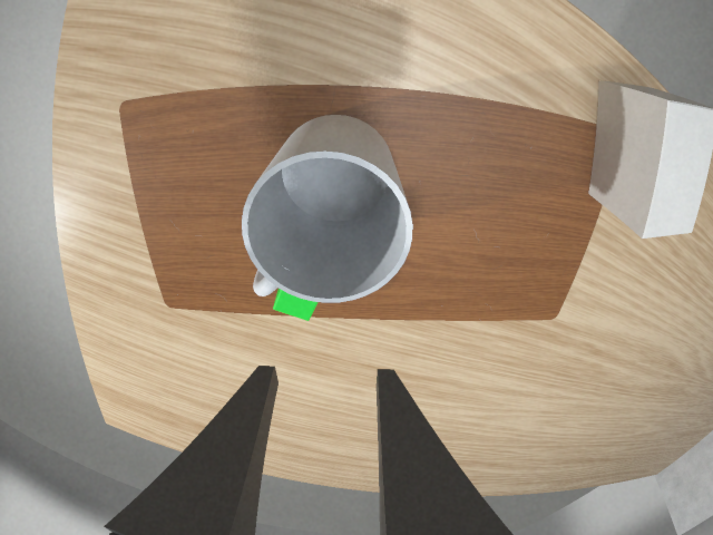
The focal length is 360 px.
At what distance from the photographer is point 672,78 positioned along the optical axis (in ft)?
2.764

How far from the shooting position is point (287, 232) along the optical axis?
226mm

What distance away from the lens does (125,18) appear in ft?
0.573

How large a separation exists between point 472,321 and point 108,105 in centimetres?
37.8

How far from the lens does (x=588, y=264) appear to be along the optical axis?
29.7 centimetres

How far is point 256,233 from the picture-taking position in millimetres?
184

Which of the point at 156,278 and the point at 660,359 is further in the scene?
the point at 660,359

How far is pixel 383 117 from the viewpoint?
22.8 cm

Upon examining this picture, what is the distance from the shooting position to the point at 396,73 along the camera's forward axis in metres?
0.211

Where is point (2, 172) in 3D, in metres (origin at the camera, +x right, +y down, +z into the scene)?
(-1.649, -0.444, 1.024)

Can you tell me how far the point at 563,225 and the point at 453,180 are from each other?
0.113 meters

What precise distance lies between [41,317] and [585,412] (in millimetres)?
2493

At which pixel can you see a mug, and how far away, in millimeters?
[328,214], 265 millimeters

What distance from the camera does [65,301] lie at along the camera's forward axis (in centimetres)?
144.7

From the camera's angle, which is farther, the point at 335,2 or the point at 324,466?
the point at 324,466

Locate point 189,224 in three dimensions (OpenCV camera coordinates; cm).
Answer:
(-13.9, -3.6, 27.3)

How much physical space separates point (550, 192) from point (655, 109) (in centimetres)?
11.6

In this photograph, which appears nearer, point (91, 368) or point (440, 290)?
point (440, 290)

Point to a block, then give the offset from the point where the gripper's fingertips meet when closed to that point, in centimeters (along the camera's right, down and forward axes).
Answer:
(651, 157), offset (20.1, -10.8, 5.0)
